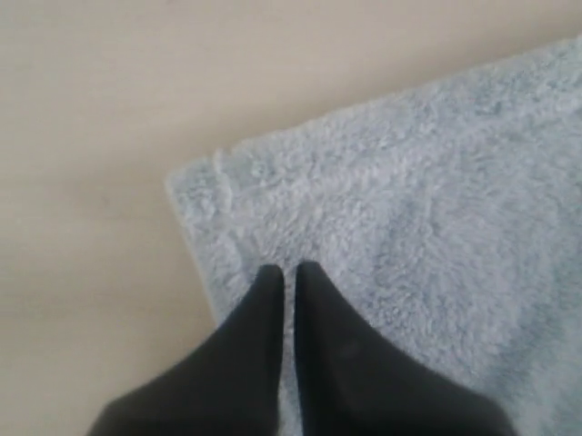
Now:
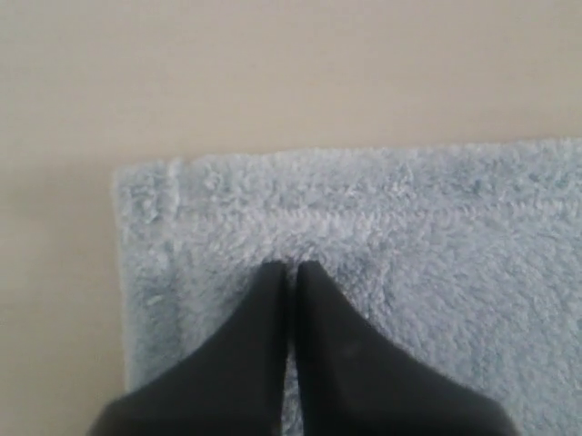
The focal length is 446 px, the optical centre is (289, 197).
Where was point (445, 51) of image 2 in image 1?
out of view
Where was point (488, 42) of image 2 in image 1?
out of view
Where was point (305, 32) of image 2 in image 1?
out of view
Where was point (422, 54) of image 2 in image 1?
out of view
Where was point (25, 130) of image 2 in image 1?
out of view
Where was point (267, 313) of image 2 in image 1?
on the gripper
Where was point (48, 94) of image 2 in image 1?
out of view
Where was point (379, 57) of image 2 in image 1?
out of view
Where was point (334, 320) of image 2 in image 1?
on the gripper
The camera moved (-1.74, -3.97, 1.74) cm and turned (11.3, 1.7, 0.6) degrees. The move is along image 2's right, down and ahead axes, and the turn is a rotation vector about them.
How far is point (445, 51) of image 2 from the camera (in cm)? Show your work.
Same point in image 1: out of view, so can't triangulate
Estimated depth ≈ 15.5 cm
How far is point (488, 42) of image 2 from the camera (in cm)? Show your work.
Same point in image 1: out of view, so can't triangulate
Estimated depth ≈ 15.7 cm
